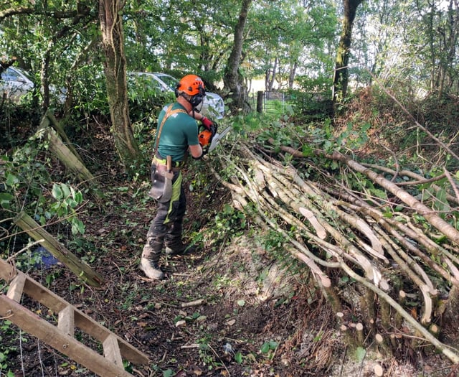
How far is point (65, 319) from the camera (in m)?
1.806
